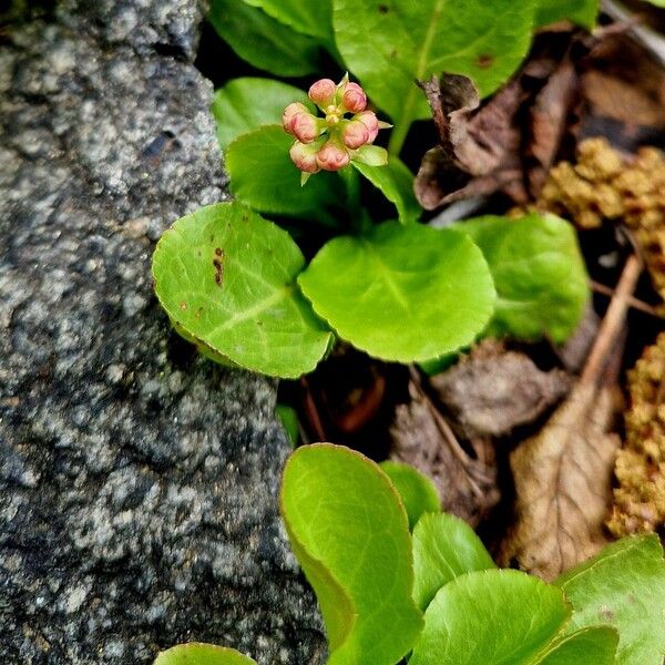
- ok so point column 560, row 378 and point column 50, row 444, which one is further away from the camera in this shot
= point column 560, row 378
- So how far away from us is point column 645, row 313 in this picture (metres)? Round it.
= 0.22
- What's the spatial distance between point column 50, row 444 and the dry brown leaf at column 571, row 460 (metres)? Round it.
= 0.09
